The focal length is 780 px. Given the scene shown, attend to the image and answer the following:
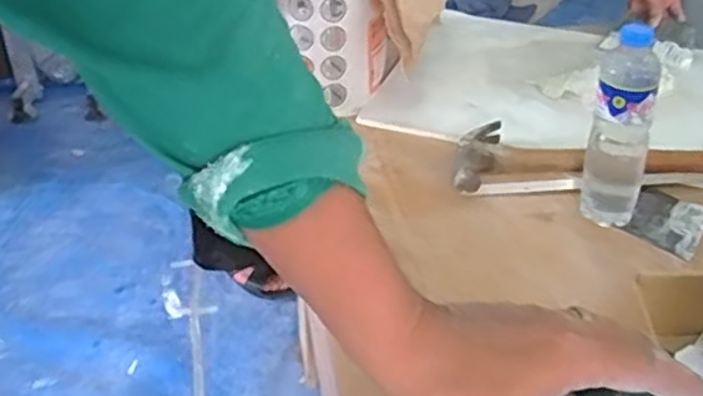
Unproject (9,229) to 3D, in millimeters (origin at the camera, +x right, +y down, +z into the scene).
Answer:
(-798, 72, 1913)

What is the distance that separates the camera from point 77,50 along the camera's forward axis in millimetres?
335

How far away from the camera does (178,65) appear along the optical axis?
0.334 metres

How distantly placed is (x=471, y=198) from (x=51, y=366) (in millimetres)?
997

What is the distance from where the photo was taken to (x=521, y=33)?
48.95 inches

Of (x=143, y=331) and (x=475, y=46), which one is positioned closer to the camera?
(x=475, y=46)

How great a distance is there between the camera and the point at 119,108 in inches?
14.18

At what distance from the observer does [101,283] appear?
1738mm

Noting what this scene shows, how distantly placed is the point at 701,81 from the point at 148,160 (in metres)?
1.488

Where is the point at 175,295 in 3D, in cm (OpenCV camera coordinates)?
(-36.6, 20.3, 167.9)

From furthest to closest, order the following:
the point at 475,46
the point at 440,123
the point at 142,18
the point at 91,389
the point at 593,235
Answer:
the point at 91,389 → the point at 475,46 → the point at 440,123 → the point at 593,235 → the point at 142,18

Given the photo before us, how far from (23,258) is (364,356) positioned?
1.634 metres

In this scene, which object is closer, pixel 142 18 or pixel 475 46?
pixel 142 18

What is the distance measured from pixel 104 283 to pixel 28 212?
1.195 feet

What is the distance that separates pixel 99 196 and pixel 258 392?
0.808 m

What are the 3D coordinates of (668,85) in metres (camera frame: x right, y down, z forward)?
(0.457, -0.162, 1.084)

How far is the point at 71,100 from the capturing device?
2.328 metres

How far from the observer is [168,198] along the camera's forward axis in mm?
1992

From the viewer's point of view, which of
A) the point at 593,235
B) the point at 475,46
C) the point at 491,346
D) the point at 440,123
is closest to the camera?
the point at 491,346

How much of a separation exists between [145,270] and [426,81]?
3.033 feet

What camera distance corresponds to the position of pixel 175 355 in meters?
1.547

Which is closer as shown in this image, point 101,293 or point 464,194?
point 464,194

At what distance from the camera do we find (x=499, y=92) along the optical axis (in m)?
1.074
